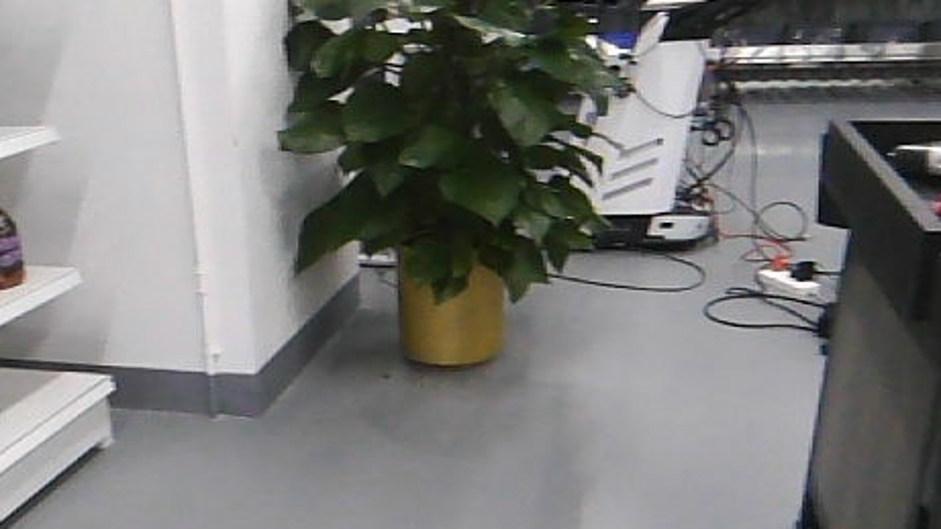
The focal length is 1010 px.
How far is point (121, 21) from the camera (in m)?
2.273
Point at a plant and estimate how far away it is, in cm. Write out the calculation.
Position in the image: (443, 64)
Edges: (286, 126), (588, 126)
Span in the image = 588 − 286 = 302 px
Physical span ≈ 75.6 cm
Distance from the camera = focal length × physical span ÷ span in the image = 1010 × 75.6 ÷ 302 = 252.8 cm
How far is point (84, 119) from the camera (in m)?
2.398
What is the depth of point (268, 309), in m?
2.610
